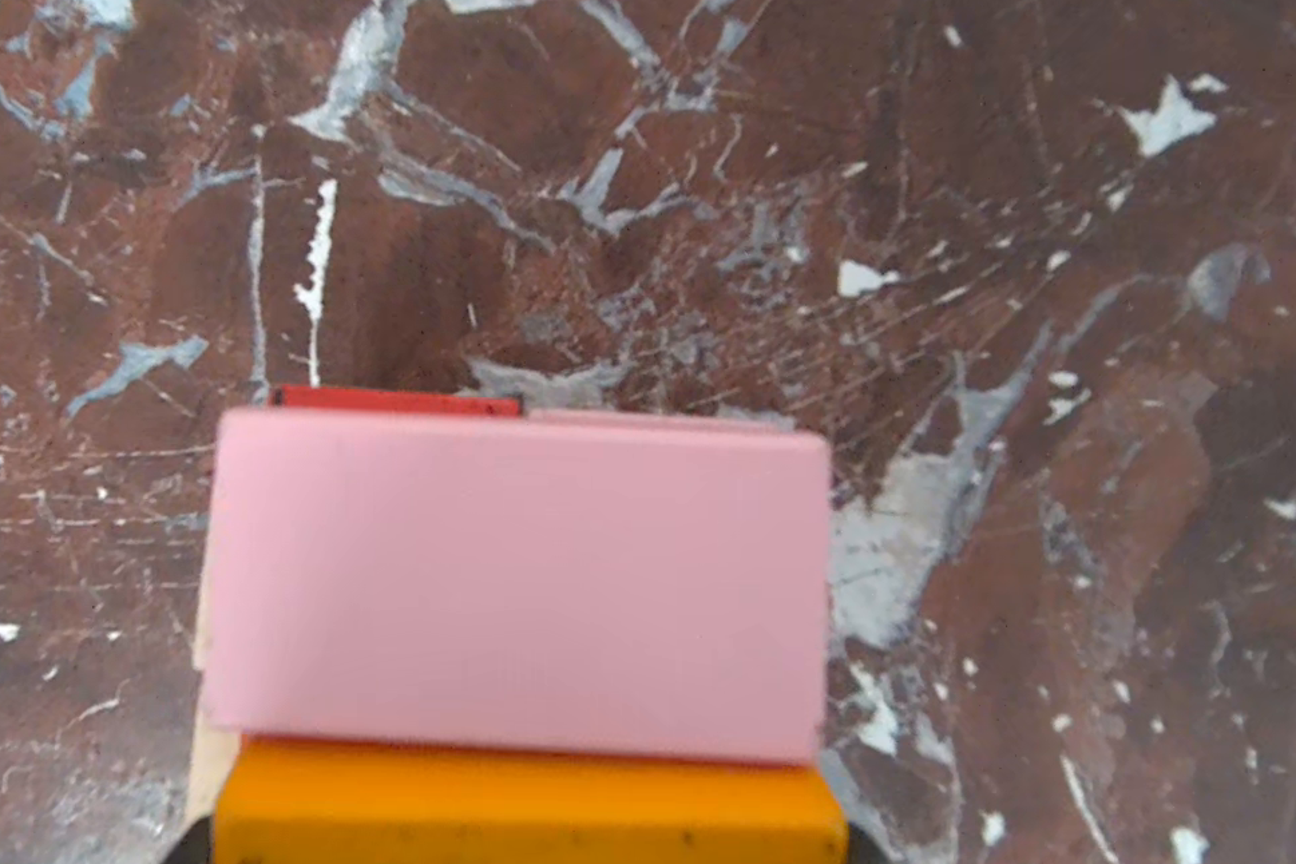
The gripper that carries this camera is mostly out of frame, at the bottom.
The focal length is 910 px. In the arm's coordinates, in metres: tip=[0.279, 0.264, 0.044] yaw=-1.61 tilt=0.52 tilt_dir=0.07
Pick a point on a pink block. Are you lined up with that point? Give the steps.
Pink block: at (551, 581)
Going straight down, the gripper lands at: (506, 860)
Gap right in the image ~ 0.005 m
Gap up in the image ~ 0.028 m
Image right, in the arm's axes = (cos(yaw), sin(yaw)) = (cos(-1.61), sin(-1.61)) = (-0.039, -0.999)
Image up, in the arm's axes = (-sin(yaw), cos(yaw)) = (0.999, -0.039)
Move = gap right * image right + gap up * image up = 0.005 * (-0.039, -0.999) + 0.028 * (0.999, -0.039) = (0.028, -0.006) m
New position = tip + move = (0.279, 0.264) + (0.028, -0.006) = (0.307, 0.258) m
Length of the move = sqrt(0.028**2 + (-0.006)**2) = 0.029 m
Lined up (within 0.02 m)? 0.029 >= 0.02, so no
